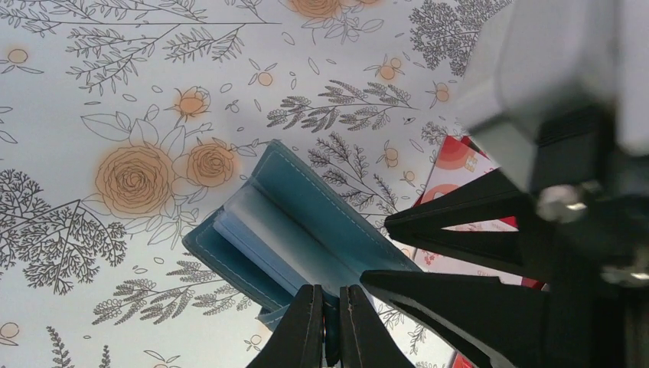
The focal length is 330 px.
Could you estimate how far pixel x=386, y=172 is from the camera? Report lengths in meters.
That's 0.229 m.
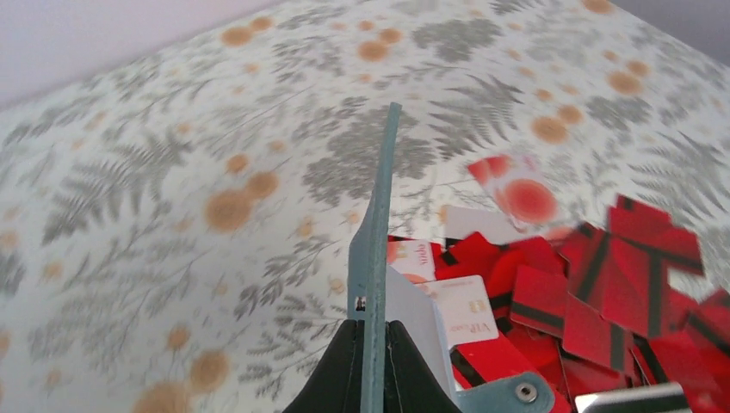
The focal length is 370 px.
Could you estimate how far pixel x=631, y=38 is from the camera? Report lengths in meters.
That's 0.524 m.
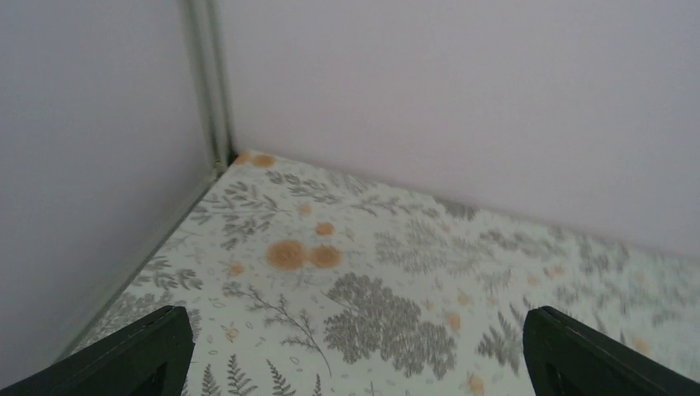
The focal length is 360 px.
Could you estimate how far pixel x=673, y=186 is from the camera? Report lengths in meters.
That's 0.379 m.
